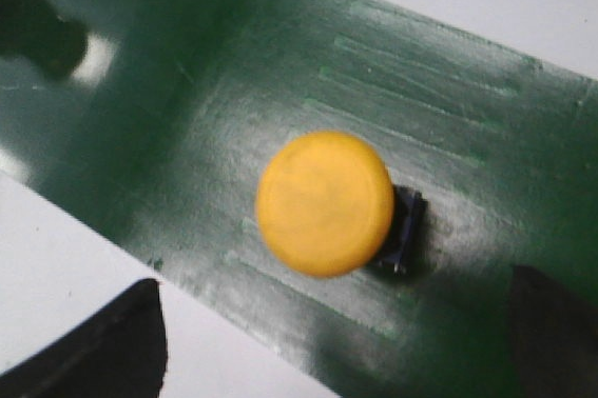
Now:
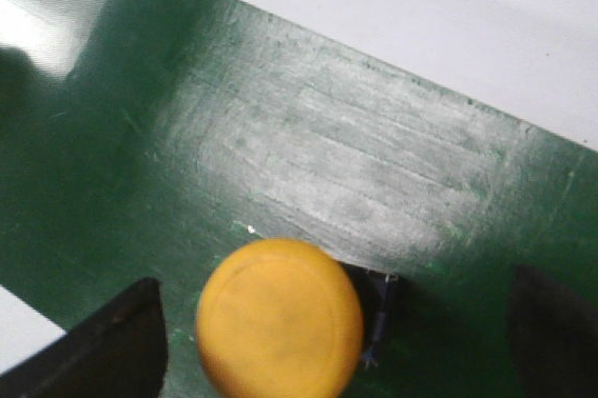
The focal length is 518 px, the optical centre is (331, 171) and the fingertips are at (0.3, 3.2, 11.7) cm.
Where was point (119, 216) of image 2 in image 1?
[176, 154]
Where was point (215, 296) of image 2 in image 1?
[272, 176]
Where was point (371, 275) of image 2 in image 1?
[400, 189]
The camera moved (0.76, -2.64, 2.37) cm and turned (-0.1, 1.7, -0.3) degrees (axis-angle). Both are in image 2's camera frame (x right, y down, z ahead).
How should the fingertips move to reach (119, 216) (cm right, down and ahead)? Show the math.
Same point in image 1: (176, 154)
Lens distortion: small
Corrected for the turn = (176, 154) rotated by (0.1, -1.7, 0.3) degrees = (159, 152)
Disparity in y = 152 - 216 = -64 px
Pixels from centre = 152 - 171 = -19 px
Depth = (focal length · move down - pixels from centre · move ahead) / disparity = (518 · (-2.64) - (-19) · 2.37) / (-64) = (-1367.52 - (-45.03)) / (-64) = -1322.49 / (-64) = 20.7 cm
Right of the camera = (x - centre x) · depth / focal length = (119 - 331) · 20.7 / 518 = -8.5 cm
Down from the camera = (y - centre y) · depth / focal length = (216 - 171) · 20.7 / 518 = 1.8 cm
From the fingertips = (right, down, depth) - fingertips = (-8.5, 1.8, 20.7) - (0.3, 3.2, 11.7) = (-8.8, -1.4, 9.0) cm
Between the fingers? no
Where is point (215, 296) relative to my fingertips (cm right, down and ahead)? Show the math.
Same point in image 1: (272, 176)
Lens distortion: small
Corrected for the turn = (272, 176) rotated by (0.1, -1.7, 0.3) degrees = (256, 175)
Disparity in y = 175 - 296 = -121 px
Pixels from centre = 175 - 171 = 4 px
Depth = (focal length · move down - pixels from centre · move ahead) / disparity = (518 · (-2.64) - 4 · 2.37) / (-121) = (-1367.52 - 9.48) / (-121) = -1377 / (-121) = 11.4 cm
Right of the camera = (x - centre x) · depth / focal length = (215 - 331) · 11.4 / 518 = -2.6 cm
Down from the camera = (y - centre y) · depth / focal length = (296 - 171) · 11.4 / 518 = 2.8 cm
From the fingertips = (right, down, depth) - fingertips = (-2.6, 2.8, 11.4) - (0.3, 3.2, 11.7) = (-2.9, -0.4, -0.3) cm
Between the fingers? maybe
